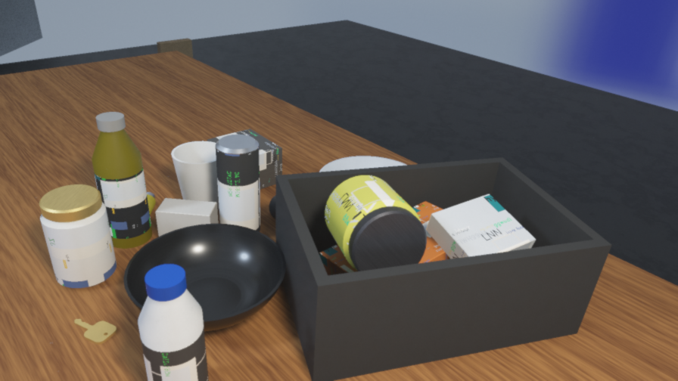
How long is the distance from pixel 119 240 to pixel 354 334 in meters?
0.347

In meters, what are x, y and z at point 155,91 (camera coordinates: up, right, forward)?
(0.225, -0.416, 1.165)

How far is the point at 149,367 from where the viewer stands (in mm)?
421

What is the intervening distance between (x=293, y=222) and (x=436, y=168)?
218 millimetres

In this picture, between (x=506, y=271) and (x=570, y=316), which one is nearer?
(x=506, y=271)

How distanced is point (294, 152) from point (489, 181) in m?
0.381

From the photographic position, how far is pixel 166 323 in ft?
1.306

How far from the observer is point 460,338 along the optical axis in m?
0.515

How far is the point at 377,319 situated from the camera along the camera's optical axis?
46.8cm

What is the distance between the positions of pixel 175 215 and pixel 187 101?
1.758ft

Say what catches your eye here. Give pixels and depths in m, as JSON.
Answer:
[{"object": "can", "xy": [238, 181], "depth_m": 0.632}, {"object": "bottle", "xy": [121, 182], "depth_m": 0.608}, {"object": "jar", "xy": [78, 236], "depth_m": 0.545}, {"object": "box", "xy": [477, 229], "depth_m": 0.540}]

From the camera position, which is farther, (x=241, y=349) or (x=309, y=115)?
(x=309, y=115)

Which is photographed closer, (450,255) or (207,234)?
(450,255)

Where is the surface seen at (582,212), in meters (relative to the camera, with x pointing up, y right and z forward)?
(-0.113, 1.270, 2.685)

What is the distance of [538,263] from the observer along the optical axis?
1.614 ft

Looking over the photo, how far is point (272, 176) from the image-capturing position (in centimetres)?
80.9

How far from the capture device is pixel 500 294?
1.637ft

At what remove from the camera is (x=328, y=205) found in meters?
0.536
